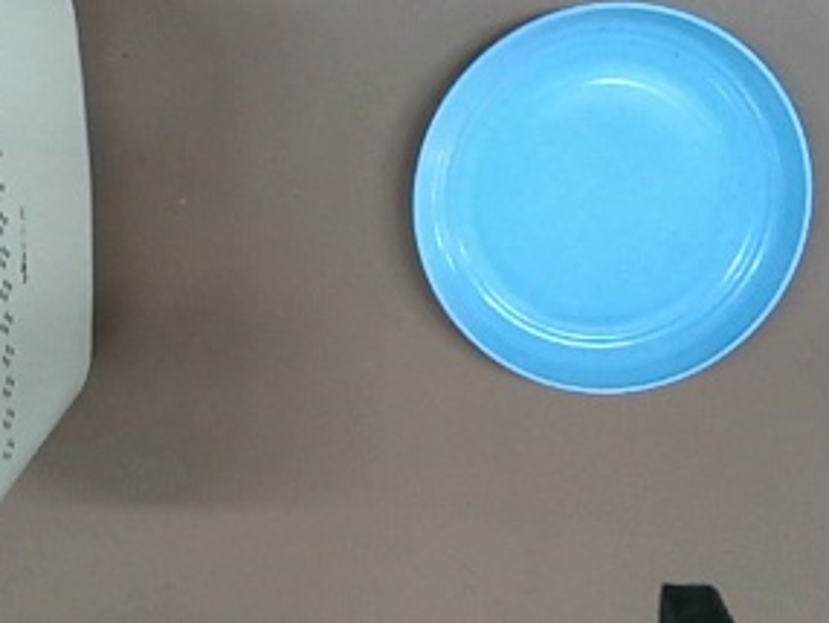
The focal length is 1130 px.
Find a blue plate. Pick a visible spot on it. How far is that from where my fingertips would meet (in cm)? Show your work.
Where the fingertips would meet: at (335, 613), depth ≈ 16.4 cm
Blue plate: at (613, 175), depth ≈ 56.9 cm
Ahead = object depth - fingertip depth = 56.9 - 16.4 = 40.5 cm
Right of the fingertips ≈ 11.5 cm
Down from the fingertips ≈ -6.9 cm
Total distance = √(ahead² + right² + down²) = √(40.5² + 11.5² + (-6.9)²) = 42.7 cm
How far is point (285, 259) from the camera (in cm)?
58.1
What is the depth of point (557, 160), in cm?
56.7
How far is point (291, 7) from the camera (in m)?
0.556
